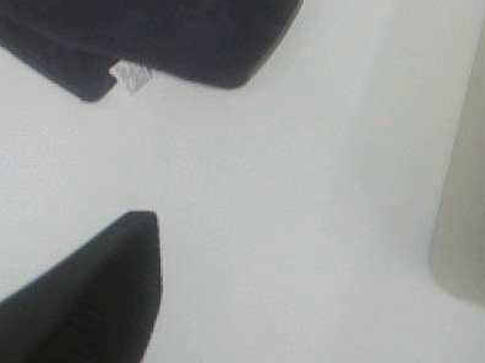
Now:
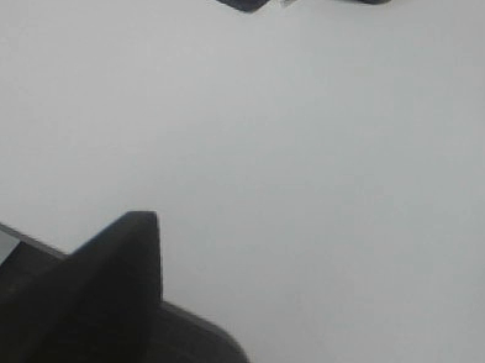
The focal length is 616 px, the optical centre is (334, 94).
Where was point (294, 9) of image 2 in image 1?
[142, 96]
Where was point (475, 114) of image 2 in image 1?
[313, 234]
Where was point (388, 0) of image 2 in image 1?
[245, 84]
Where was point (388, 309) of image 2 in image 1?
out of view
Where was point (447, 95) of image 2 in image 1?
[289, 212]
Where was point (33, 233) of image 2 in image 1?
out of view
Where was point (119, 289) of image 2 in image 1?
on the gripper
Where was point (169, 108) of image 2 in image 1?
[8, 238]
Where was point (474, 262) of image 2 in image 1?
out of view
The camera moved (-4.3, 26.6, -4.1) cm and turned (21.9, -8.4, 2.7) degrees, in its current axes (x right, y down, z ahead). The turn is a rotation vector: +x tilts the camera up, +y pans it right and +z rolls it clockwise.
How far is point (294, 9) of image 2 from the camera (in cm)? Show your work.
In image 1: (142, 96)
Lens distortion: small
Without the rotation = (142, 96) rotated by (-21.9, 8.4, -2.7) degrees = (233, 347)
Parallax in y = 347 - 9 = 338 px
Pixels from centre = 347 - 94 = 253 px
Depth = (focal length * move down - pixels from centre * move ahead) / parallax = (616 * 26.6 - 253 * (-4.1)) / 338 = (16385.6 - (-1037.3)) / 338 = 17422.9 / 338 = 51.5 cm
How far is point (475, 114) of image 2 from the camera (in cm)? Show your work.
In image 1: (313, 234)
Lens distortion: small
Without the rotation = (313, 234) rotated by (-21.9, 8.4, -2.7) degrees = (424, 522)
Parallax in y = 522 - 114 = 408 px
Pixels from centre = 522 - 94 = 428 px
Depth = (focal length * move down - pixels from centre * move ahead) / parallax = (616 * 26.6 - 428 * (-4.1)) / 408 = (16385.6 - (-1754.8)) / 408 = 18140.4 / 408 = 44.5 cm
